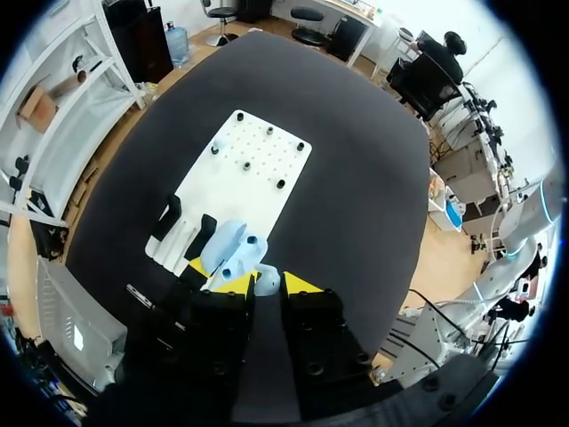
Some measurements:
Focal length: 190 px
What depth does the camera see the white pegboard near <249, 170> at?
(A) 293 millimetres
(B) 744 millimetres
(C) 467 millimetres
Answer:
A
